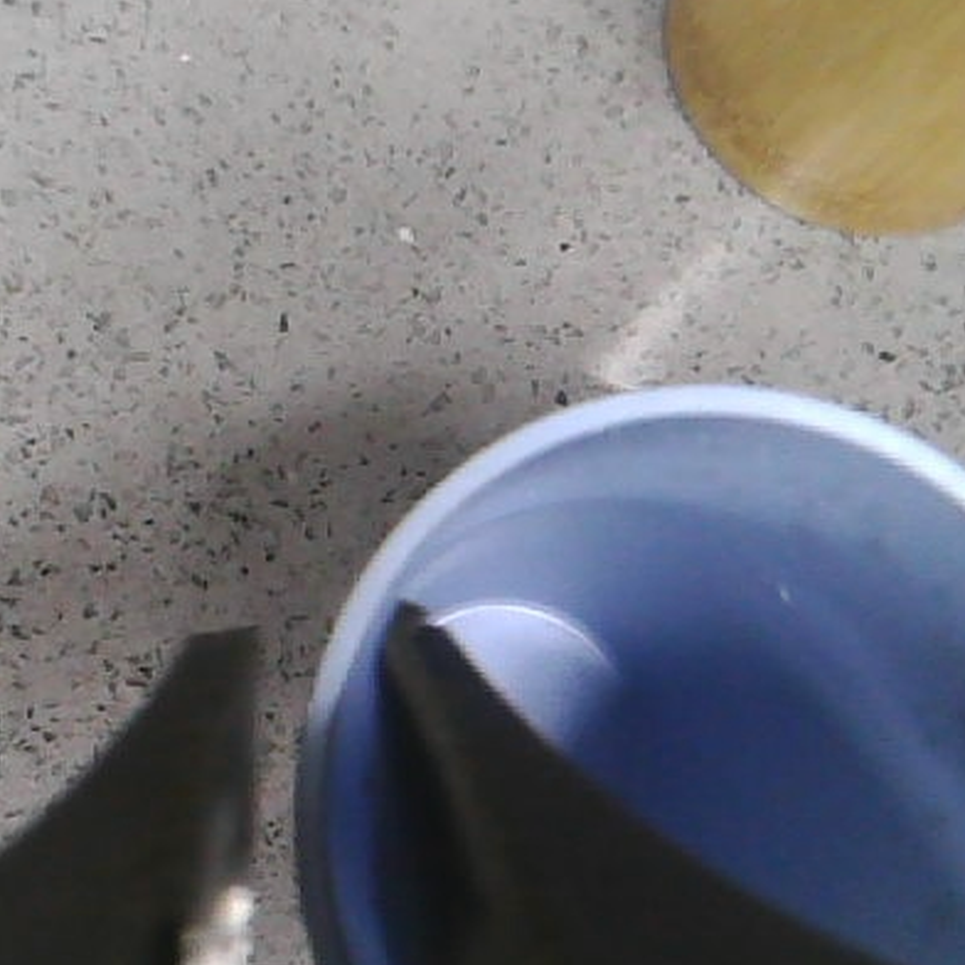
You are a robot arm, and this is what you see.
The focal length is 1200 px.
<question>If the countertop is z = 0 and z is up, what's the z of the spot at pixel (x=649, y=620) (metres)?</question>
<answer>0.040 metres</answer>
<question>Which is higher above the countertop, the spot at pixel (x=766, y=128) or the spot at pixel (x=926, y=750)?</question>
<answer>the spot at pixel (x=926, y=750)</answer>
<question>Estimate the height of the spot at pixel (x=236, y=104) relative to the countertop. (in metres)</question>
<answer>0.000 metres</answer>
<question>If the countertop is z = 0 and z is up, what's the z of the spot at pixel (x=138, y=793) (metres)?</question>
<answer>0.125 metres</answer>
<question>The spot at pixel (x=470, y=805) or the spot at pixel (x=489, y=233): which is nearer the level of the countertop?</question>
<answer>the spot at pixel (x=489, y=233)</answer>
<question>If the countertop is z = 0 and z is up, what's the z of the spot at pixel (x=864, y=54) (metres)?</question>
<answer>0.050 metres</answer>
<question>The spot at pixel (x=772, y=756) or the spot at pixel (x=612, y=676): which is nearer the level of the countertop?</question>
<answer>the spot at pixel (x=612, y=676)</answer>
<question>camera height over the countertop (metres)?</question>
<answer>0.215 metres</answer>
